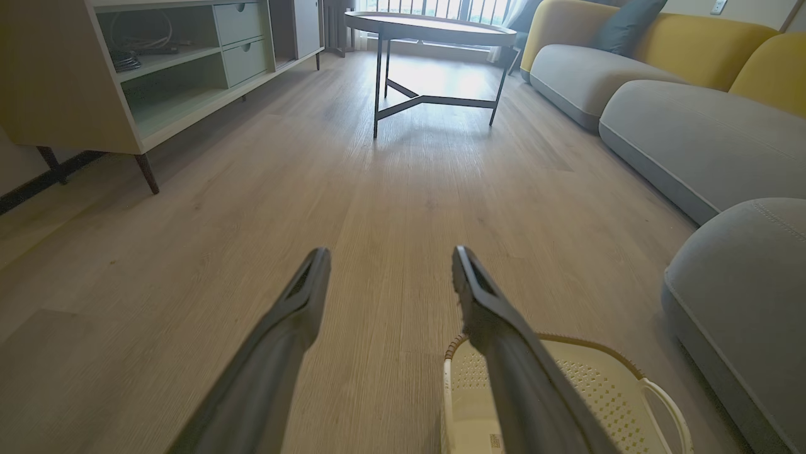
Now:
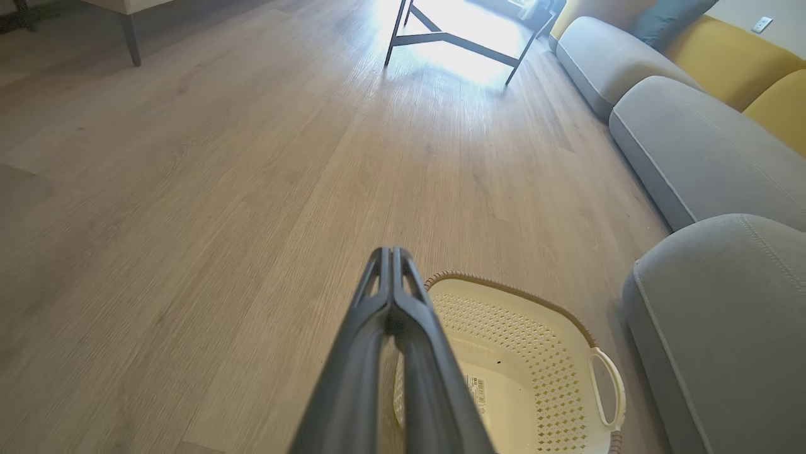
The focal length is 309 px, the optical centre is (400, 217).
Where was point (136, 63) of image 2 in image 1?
[154, 191]
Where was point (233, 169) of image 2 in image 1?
[251, 269]
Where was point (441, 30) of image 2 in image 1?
[418, 95]
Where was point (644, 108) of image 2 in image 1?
[629, 113]
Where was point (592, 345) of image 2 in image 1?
[639, 377]
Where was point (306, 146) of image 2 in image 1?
[315, 231]
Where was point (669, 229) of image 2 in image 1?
[693, 224]
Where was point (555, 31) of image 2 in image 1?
[524, 64]
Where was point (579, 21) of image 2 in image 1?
[544, 50]
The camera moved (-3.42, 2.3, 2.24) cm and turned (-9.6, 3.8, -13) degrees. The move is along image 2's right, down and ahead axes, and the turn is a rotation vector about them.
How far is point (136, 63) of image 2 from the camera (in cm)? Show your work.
Match in image 1: (154, 191)
Lens distortion: too large to triangulate
Depth ≈ 84.8 cm
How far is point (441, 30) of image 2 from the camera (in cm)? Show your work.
Match in image 1: (418, 95)
Lens distortion: small
Corrected for the turn = (418, 95) rotated by (9.6, -3.8, 13) degrees = (434, 37)
Disparity in x = 434 - 441 = -7 px, too small to triangulate
Depth ≈ 149.0 cm
